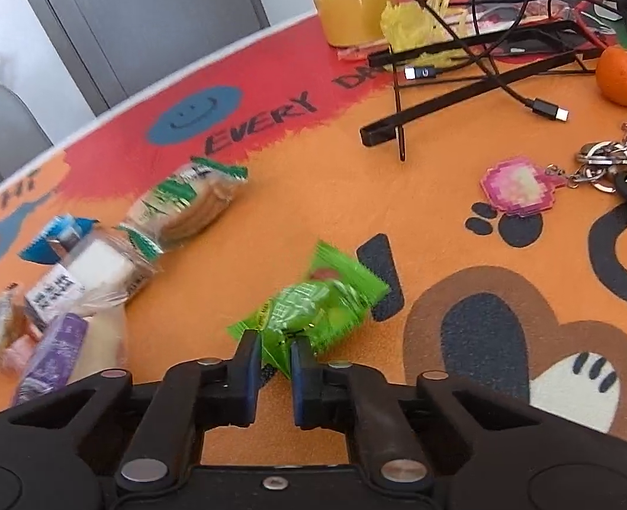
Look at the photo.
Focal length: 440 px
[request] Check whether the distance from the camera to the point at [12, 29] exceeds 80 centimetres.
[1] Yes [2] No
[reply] [1] Yes
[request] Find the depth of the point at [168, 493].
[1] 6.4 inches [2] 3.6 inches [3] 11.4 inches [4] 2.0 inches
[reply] [4] 2.0 inches
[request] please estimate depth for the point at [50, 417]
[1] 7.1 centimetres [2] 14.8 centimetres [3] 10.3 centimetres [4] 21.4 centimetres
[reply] [1] 7.1 centimetres
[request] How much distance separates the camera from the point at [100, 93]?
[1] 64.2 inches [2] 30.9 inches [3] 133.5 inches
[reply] [1] 64.2 inches
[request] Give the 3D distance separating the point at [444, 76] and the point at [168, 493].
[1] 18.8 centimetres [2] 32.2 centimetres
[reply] [2] 32.2 centimetres
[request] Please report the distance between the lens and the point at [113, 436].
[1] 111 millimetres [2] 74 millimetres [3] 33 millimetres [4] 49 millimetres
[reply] [2] 74 millimetres
